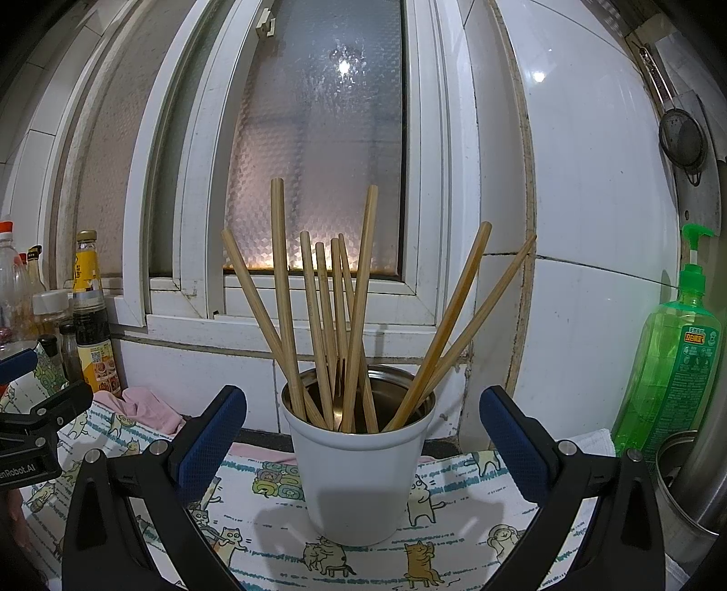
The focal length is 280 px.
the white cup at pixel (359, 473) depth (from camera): 0.124 metres
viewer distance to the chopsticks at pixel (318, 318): 0.197 metres
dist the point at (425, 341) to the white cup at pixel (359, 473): 0.184 metres
